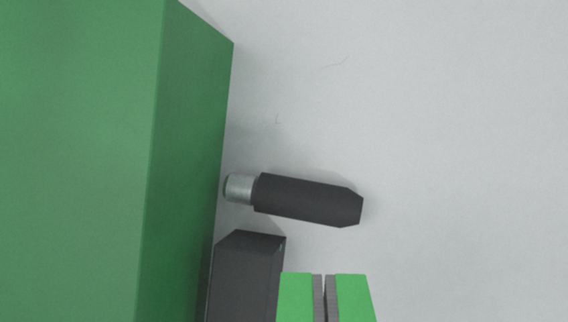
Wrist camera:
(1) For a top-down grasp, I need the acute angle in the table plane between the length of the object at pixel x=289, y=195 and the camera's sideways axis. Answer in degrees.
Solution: 9
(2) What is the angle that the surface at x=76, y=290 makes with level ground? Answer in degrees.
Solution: 0
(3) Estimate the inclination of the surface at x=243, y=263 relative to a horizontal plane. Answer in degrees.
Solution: 0
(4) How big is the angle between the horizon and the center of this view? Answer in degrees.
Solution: 81
